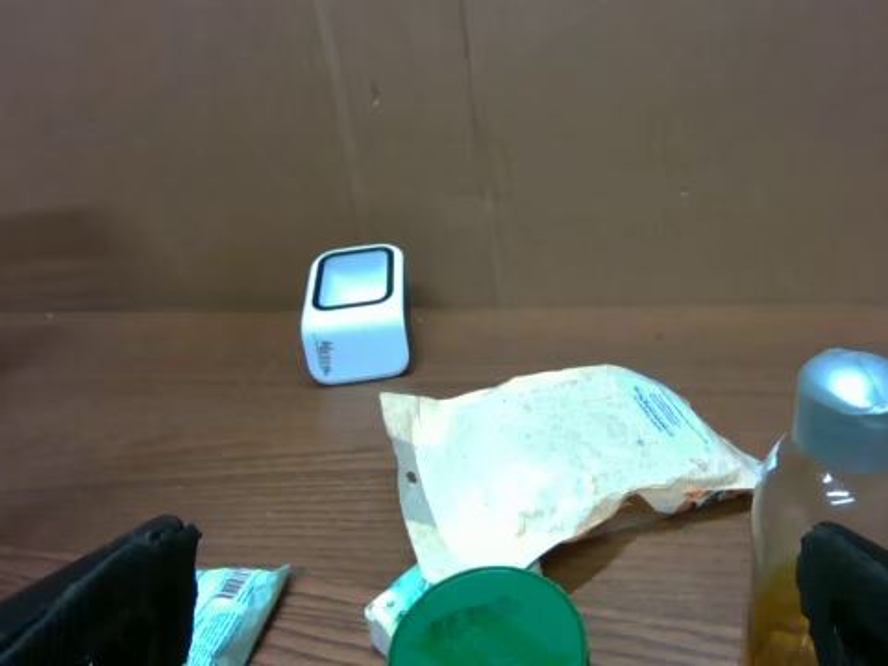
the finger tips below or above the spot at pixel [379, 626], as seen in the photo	Above
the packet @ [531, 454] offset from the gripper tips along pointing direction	8.2 inches
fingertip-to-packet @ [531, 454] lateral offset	Right 0.4 inches
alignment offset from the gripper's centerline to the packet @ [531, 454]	Right 0.4 inches, down 5.2 inches
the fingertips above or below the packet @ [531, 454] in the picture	Below
